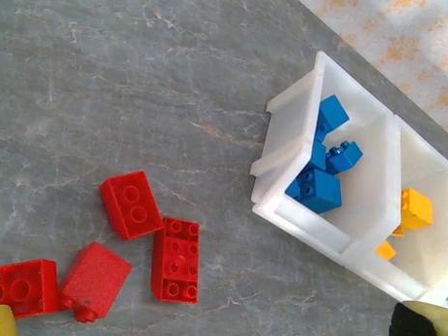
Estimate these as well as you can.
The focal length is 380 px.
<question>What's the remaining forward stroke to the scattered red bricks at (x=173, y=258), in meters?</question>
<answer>Still 0.167 meters.</answer>
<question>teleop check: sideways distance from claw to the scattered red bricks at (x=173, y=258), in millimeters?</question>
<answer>Should be 20 millimeters to the left.</answer>
